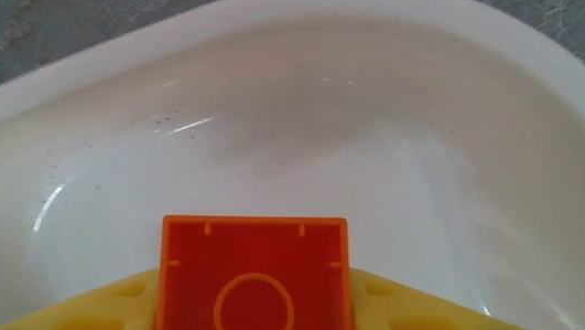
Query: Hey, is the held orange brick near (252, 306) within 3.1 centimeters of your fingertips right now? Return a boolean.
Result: True
